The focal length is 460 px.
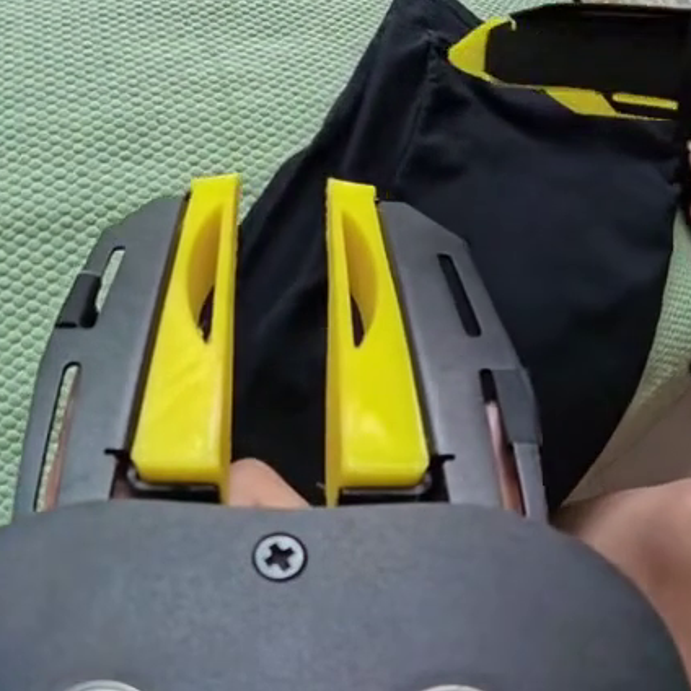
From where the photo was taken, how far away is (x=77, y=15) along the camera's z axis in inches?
7.53

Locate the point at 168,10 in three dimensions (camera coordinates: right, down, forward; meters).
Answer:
(-0.109, -0.203, 0.215)

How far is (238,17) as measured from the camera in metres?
0.234

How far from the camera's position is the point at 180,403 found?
0.074 metres

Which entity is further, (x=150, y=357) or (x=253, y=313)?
(x=253, y=313)

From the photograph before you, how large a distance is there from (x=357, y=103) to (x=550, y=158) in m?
0.144

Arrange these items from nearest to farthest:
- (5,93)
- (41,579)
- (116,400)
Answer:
1. (41,579)
2. (116,400)
3. (5,93)

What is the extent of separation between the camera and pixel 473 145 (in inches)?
10.33

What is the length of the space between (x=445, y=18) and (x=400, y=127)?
114 mm

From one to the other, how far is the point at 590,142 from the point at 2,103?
38.5cm

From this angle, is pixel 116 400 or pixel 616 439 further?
pixel 616 439

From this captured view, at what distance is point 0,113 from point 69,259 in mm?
94

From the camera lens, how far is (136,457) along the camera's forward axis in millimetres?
68

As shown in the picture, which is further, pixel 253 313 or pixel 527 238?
pixel 527 238

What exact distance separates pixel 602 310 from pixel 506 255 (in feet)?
0.248

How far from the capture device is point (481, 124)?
0.880 ft

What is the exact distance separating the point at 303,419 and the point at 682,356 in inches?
12.13

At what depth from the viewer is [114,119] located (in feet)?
0.652

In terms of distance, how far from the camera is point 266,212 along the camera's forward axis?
212 millimetres

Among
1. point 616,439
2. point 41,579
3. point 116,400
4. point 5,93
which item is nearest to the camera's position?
point 41,579

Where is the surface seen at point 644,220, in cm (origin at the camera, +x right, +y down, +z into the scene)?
(21.5, -7.3, 28.1)

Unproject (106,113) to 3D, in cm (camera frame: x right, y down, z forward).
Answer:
(-12.7, -11.7, 19.7)

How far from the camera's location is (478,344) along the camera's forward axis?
8.7cm
